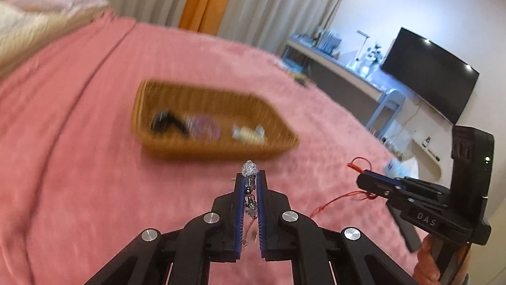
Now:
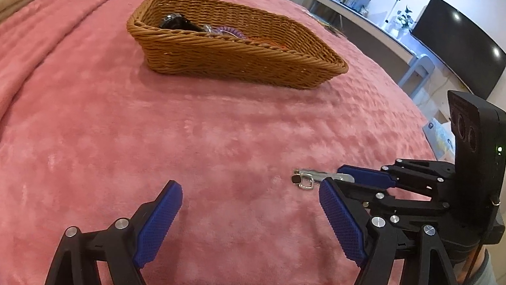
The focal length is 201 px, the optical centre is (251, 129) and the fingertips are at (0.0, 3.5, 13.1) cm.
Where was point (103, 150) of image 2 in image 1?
[127, 223]
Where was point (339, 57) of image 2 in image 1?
[292, 134]
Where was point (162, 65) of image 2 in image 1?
[157, 155]
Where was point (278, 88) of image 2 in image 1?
[244, 162]
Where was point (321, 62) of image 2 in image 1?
[274, 146]
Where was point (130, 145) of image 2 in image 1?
[145, 219]
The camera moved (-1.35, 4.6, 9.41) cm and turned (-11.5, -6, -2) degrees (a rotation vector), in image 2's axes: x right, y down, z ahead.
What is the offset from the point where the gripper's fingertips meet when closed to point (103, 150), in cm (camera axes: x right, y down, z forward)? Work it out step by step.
Match in image 1: (127, 223)
Lens distortion: too large to triangulate
Depth by eye ≈ 11.8 cm
Right of the camera ≈ -11.0 cm
Down from the camera ≈ 1.6 cm
Offset = (right, down, depth) − fingertips = (-11.0, 1.6, 11.8) − (0.0, 3.5, 13.1) = (-11.0, -1.9, -1.3) cm
Is that point where the fingertips would close? no
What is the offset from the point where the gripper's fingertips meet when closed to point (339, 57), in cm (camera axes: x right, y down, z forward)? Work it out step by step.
Match in image 1: (292, 134)
Lens distortion: too large to triangulate
Depth by eye ≈ 27.3 cm
Right of the camera ≈ 13.4 cm
Down from the camera ≈ -10.9 cm
Offset = (right, down, depth) − fingertips = (13.4, -10.9, 27.3) − (0.0, 3.5, 13.1) = (13.4, -14.4, 14.2) cm
Is that point where the fingertips would close? no
